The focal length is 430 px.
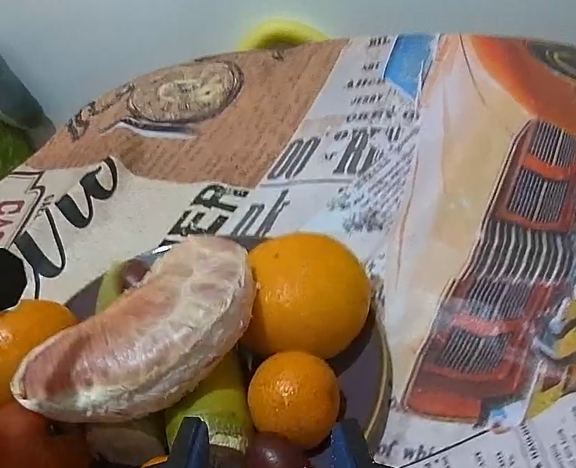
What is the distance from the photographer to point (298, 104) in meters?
0.417

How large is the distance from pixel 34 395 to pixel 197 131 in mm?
328

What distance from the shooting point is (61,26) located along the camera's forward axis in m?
1.184

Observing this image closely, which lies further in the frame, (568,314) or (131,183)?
(131,183)

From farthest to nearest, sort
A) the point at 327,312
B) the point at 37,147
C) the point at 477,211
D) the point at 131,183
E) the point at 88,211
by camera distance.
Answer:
the point at 37,147
the point at 131,183
the point at 88,211
the point at 477,211
the point at 327,312

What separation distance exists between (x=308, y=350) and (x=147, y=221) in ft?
0.693

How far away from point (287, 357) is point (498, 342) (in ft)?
0.321

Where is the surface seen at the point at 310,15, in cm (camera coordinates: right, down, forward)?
(6.7, -62.1, 111.6)

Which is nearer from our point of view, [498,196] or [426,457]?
[426,457]

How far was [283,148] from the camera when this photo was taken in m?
0.371

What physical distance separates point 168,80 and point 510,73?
371mm

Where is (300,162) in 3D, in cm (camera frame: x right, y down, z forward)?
(1.0, -5.7, 34.2)

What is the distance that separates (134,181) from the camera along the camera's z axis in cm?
37.9

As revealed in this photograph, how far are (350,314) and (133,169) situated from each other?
29.0cm

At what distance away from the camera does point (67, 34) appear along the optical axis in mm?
1202

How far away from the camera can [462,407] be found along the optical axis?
0.511ft

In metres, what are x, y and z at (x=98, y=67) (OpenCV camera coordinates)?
(-0.604, -0.583, 1.277)

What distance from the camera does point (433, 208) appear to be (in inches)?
9.91

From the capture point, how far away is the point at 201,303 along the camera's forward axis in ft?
0.482

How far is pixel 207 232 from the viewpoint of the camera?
0.994ft

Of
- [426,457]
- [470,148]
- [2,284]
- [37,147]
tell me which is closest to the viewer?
[2,284]

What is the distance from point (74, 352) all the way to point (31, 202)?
328mm

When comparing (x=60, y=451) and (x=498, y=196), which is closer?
(x=60, y=451)
